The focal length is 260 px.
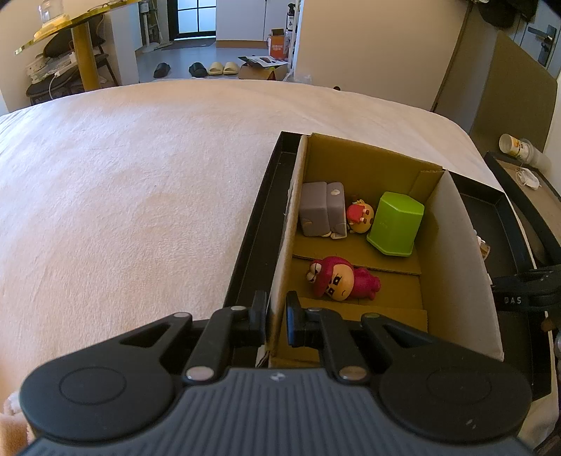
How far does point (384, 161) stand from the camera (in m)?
0.236

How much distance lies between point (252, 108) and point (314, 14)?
1.109 meters

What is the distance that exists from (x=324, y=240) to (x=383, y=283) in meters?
0.075

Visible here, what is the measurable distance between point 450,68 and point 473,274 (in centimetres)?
167.5

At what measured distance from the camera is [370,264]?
25.1 centimetres

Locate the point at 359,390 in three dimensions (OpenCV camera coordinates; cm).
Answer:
(1.9, 3.6, 5.1)

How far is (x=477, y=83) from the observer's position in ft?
2.803

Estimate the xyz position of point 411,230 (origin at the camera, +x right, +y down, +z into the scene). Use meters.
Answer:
(0.130, -0.005, 0.232)

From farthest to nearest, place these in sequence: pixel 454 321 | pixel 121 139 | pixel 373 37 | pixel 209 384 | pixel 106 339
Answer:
pixel 373 37
pixel 121 139
pixel 106 339
pixel 454 321
pixel 209 384

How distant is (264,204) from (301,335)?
8.68 inches

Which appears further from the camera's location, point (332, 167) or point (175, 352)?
point (332, 167)

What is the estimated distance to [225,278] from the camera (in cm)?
24.2

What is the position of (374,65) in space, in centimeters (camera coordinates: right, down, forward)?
(56.5, -99.4, 121.1)

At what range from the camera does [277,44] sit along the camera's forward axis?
165.3 centimetres

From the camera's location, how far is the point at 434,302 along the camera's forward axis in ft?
0.677

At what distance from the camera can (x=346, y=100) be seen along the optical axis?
1.671ft

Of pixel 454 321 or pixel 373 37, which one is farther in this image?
pixel 373 37

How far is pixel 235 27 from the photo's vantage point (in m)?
1.944

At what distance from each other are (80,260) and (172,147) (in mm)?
220

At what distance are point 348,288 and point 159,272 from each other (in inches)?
7.04

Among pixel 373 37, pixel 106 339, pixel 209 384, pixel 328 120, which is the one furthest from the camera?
pixel 373 37

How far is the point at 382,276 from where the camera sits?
24.6cm

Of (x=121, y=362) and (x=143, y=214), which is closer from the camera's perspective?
(x=121, y=362)
